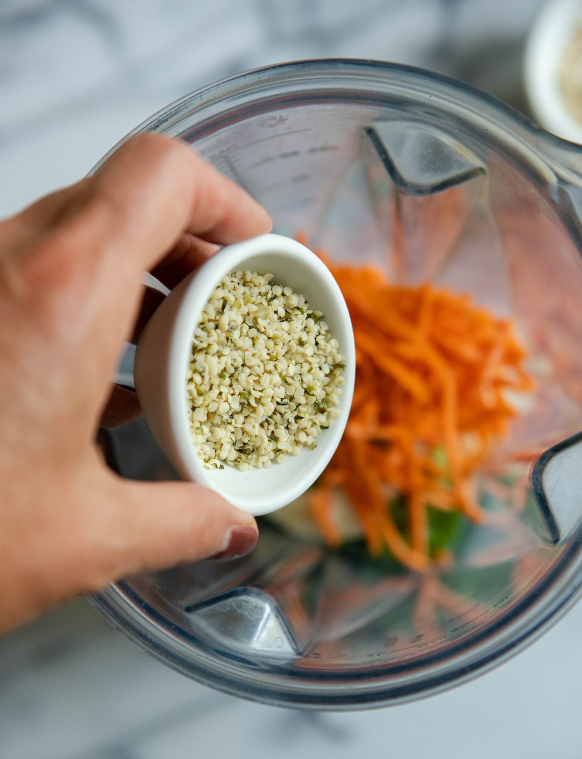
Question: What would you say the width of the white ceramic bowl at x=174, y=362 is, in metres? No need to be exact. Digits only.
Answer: 0.06

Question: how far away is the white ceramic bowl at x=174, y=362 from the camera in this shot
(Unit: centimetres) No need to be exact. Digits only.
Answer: 21

